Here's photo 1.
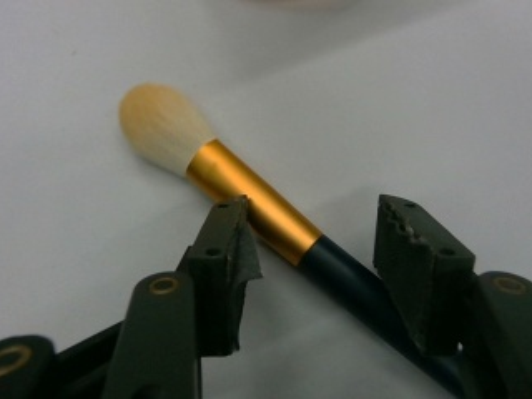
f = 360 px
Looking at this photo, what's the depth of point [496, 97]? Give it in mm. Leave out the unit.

133

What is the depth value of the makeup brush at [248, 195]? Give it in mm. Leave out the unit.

99

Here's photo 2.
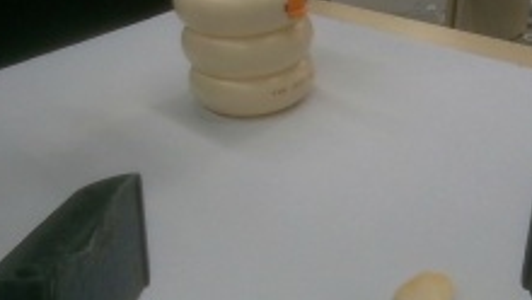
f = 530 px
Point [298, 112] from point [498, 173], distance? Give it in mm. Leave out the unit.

156

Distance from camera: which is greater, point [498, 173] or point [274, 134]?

point [274, 134]

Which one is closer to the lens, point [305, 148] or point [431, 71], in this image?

point [305, 148]

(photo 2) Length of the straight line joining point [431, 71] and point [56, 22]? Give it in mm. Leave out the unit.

396

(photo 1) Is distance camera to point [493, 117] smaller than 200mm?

Yes

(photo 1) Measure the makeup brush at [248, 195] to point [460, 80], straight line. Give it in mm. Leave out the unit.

100

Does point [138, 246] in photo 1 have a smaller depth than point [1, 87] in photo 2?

Yes

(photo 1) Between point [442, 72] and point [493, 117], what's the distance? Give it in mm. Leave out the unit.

26

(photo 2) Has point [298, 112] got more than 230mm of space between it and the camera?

Yes

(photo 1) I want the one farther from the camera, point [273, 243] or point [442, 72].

point [442, 72]

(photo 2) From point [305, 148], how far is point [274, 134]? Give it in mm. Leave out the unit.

31

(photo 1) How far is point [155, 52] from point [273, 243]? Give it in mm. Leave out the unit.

100

